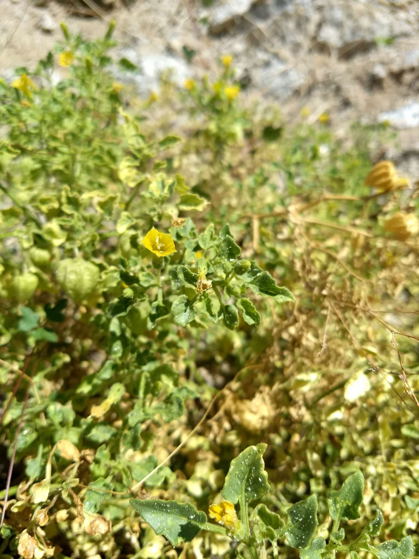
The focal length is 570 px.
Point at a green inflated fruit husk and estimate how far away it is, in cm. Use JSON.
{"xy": [77, 277], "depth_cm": 26.7}
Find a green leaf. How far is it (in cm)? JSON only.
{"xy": [171, 519], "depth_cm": 22.5}
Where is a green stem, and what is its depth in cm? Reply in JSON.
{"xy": [244, 511], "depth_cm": 22.6}
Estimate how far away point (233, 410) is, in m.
0.310
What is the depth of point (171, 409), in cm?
26.0
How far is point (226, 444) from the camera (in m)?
0.307
